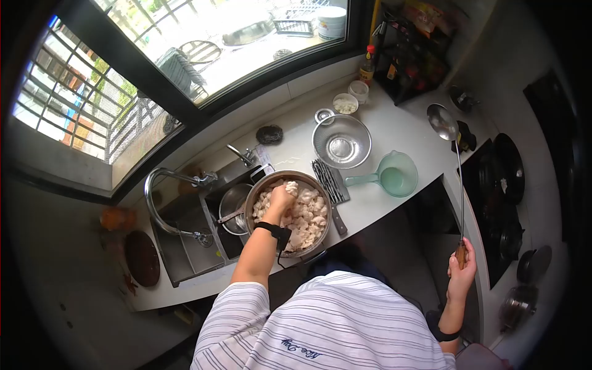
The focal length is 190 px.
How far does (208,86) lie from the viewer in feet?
2.263

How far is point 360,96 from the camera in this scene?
2.433ft

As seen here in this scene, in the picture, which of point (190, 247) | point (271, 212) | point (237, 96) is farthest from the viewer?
point (190, 247)

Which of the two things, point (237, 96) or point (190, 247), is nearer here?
point (237, 96)

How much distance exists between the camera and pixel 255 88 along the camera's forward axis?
632 millimetres

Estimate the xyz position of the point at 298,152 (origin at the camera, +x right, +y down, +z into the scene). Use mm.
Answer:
(14, -118, 774)

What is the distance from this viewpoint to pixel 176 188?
2.480ft

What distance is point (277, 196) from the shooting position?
23.22 inches

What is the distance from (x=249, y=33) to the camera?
726 mm

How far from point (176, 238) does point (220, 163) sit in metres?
0.560

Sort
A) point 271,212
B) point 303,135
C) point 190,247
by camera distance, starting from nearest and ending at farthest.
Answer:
point 271,212 → point 303,135 → point 190,247

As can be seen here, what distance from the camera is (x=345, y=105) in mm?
726

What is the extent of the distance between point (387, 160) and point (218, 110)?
25.79 inches

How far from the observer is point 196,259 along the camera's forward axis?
978 millimetres

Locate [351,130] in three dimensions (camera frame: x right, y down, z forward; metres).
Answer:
(0.232, -0.209, 0.738)

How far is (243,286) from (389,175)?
64.3 centimetres

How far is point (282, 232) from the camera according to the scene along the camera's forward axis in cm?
52.9

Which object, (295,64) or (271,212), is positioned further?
(295,64)

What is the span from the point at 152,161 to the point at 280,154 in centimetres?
55.9

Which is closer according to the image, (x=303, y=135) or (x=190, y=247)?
(x=303, y=135)

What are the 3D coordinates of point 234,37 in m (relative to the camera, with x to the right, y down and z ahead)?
(-0.312, -0.744, 0.732)

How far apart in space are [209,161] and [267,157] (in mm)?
273

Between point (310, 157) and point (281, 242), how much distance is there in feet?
1.218
